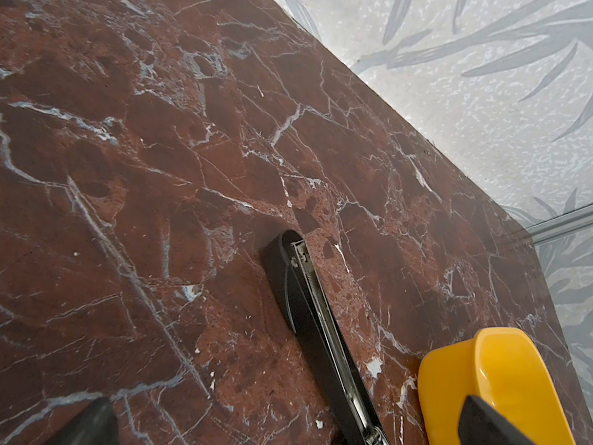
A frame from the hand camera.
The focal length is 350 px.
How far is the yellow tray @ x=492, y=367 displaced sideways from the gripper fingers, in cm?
Best guess: 23.1 centimetres to the right.
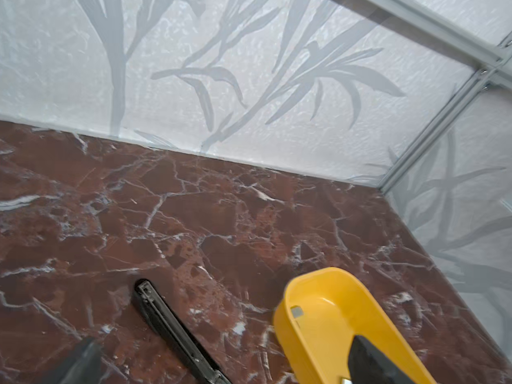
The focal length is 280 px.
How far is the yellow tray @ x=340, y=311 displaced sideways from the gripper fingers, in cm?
Best guess: 19.9 centimetres to the right.
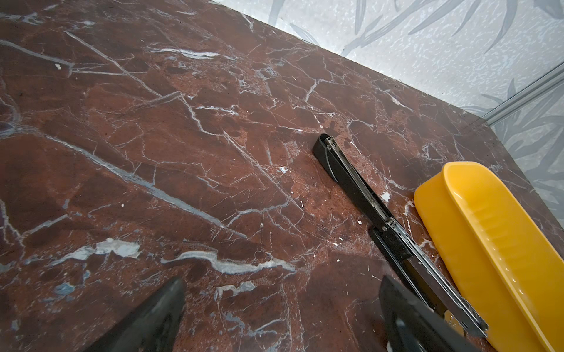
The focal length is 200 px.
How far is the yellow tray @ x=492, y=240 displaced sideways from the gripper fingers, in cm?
Best guess: 36.8 centimetres to the right.
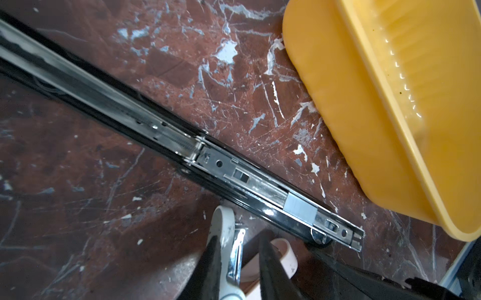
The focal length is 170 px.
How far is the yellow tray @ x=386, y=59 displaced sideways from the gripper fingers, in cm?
Best guess: 17.9 centimetres to the right.
